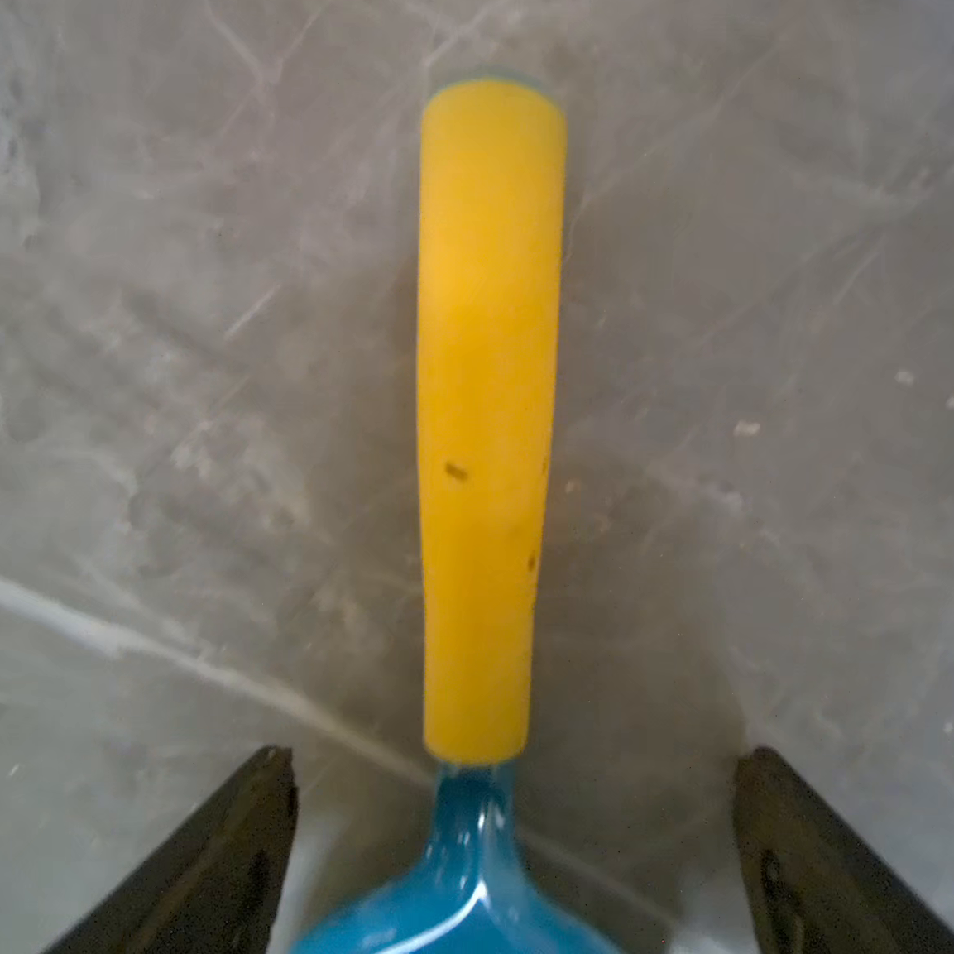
The gripper is lined up with the rake at (x=491, y=424) once it moves 0.2cm left and 5.3cm up.
